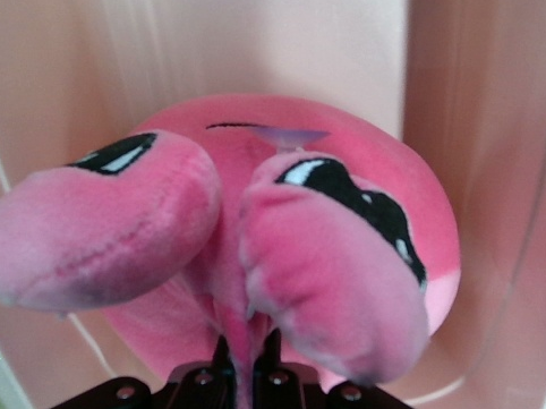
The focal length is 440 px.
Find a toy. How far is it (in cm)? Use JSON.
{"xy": [196, 230], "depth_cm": 10.7}
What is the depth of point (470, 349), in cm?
23.6
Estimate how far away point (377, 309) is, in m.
0.092
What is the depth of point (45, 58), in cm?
21.1
